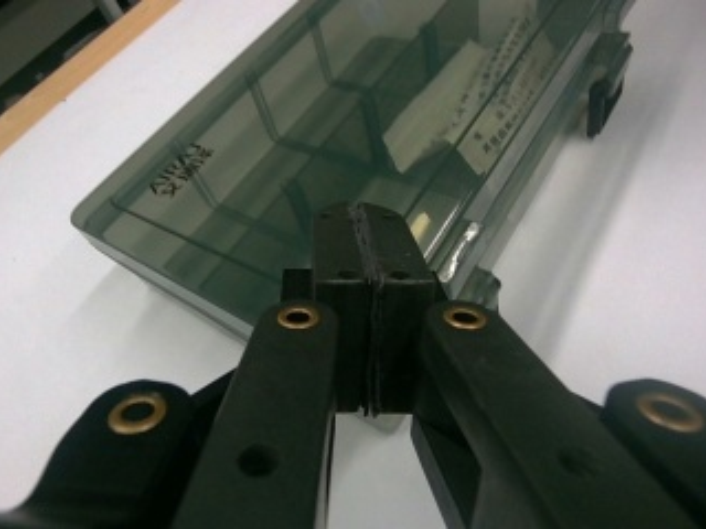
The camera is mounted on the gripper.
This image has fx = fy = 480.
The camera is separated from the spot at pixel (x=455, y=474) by 7.3 cm.
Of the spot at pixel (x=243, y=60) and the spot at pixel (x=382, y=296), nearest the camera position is the spot at pixel (x=382, y=296).
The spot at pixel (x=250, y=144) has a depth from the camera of 22.8 cm.
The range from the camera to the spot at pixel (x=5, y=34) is 133.2 cm.
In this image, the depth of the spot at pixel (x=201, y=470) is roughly 5.0 cm.
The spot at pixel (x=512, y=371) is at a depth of 6.7 cm.
